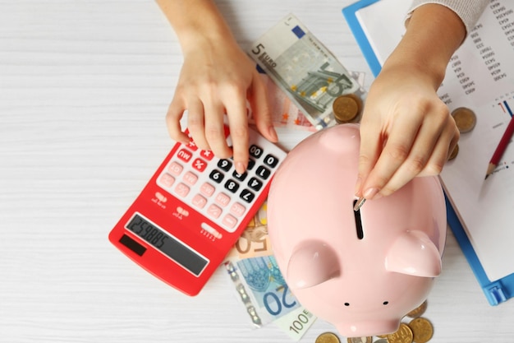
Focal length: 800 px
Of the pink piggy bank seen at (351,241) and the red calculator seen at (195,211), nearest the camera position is the pink piggy bank.
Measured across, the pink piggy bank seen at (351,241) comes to 141 mm.
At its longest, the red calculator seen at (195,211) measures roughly 173 mm.
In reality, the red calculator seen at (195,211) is 104 mm wide.
